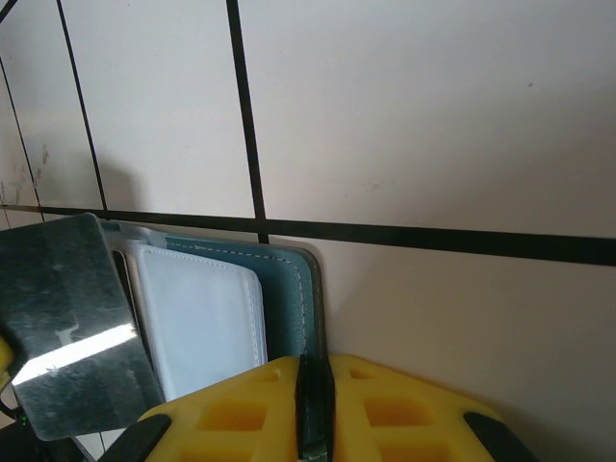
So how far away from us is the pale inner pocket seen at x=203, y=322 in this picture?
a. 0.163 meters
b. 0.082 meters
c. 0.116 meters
c. 0.116 meters

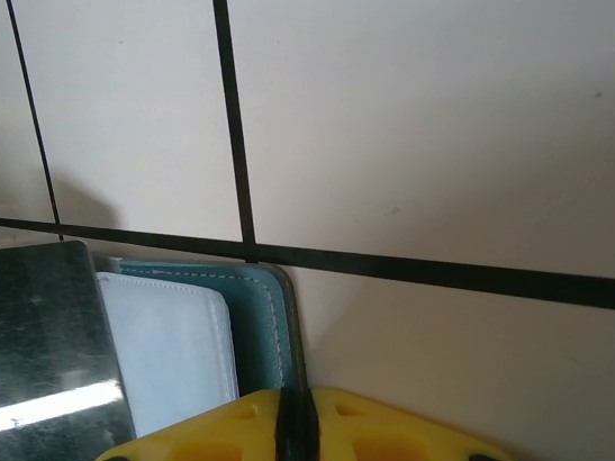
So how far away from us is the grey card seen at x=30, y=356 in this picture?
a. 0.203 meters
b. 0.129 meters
b. 0.129 meters

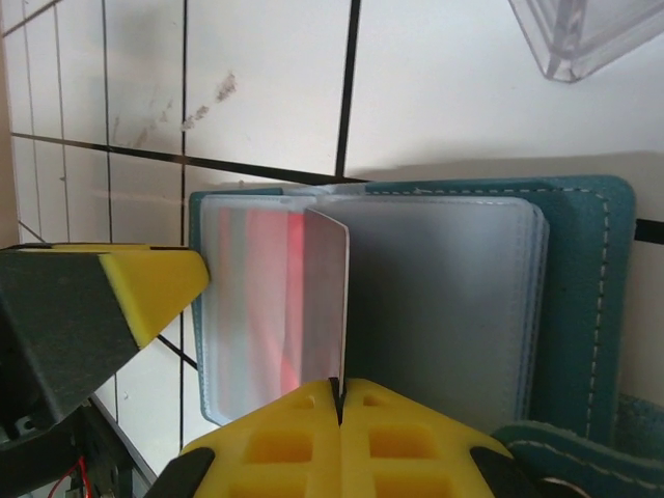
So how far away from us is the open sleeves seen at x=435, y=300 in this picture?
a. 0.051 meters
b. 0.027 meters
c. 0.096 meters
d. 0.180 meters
c. 0.096 meters

